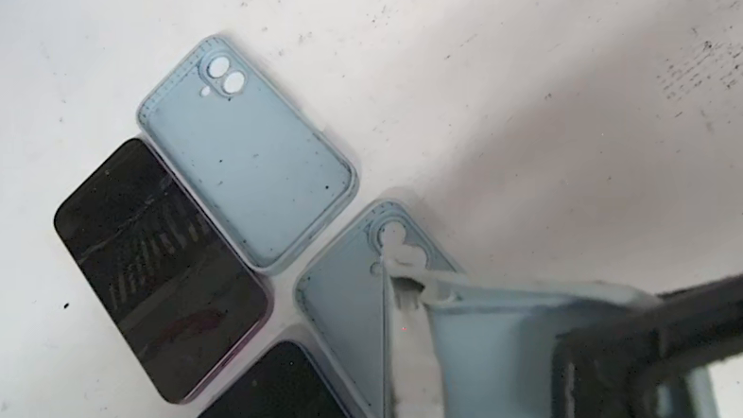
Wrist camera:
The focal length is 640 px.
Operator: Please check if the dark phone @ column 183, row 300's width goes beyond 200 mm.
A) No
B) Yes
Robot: A)
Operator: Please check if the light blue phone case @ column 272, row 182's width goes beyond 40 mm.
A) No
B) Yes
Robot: B)
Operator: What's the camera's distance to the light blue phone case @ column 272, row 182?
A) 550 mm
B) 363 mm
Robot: B)
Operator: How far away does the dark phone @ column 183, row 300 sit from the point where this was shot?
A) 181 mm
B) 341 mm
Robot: B)
